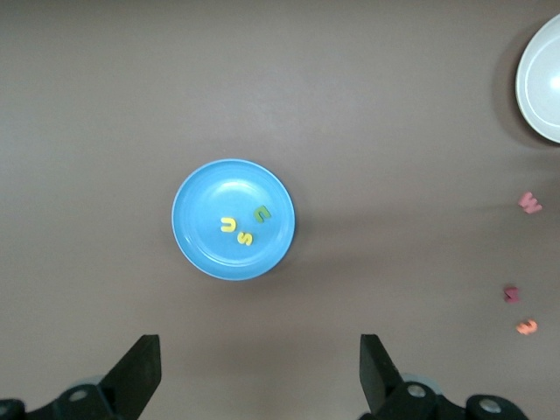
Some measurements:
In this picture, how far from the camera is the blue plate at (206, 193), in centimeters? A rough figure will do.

56

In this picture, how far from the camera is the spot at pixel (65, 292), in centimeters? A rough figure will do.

59

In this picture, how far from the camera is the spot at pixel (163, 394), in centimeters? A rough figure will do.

62

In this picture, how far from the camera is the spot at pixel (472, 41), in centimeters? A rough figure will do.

52

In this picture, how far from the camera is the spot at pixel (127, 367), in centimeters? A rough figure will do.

12

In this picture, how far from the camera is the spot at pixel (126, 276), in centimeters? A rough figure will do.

59

